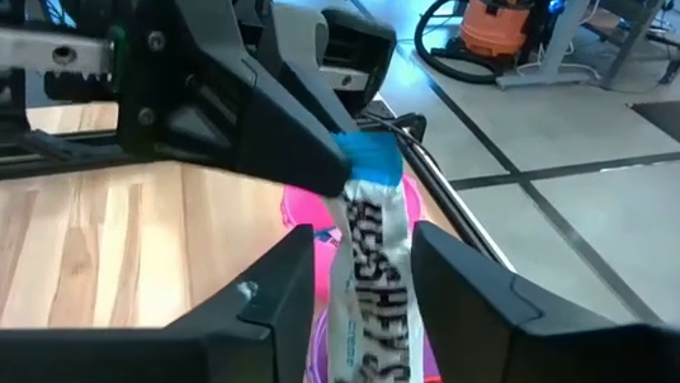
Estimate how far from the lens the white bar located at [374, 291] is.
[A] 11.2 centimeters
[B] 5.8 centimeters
A
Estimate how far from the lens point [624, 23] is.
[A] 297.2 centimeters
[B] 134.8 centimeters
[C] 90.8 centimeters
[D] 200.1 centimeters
A
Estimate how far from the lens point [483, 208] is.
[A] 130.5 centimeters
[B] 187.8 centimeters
B
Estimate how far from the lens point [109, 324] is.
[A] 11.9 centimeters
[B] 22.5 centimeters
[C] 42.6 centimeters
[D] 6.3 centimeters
C
